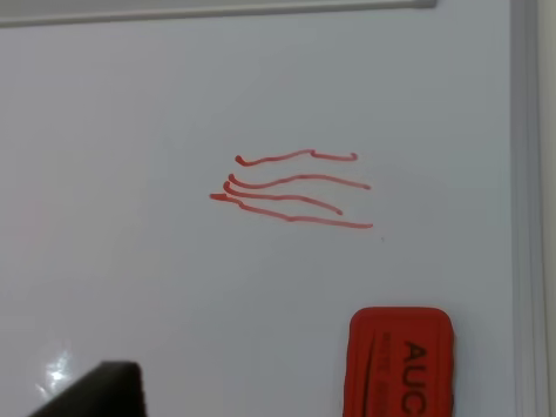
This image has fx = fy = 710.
the eraser left or right of hand ... Right.
TCP to the eraser along tool axis ... 21.4 cm.
the eraser up/down offset (gripper frame) ... 16.4 cm down.
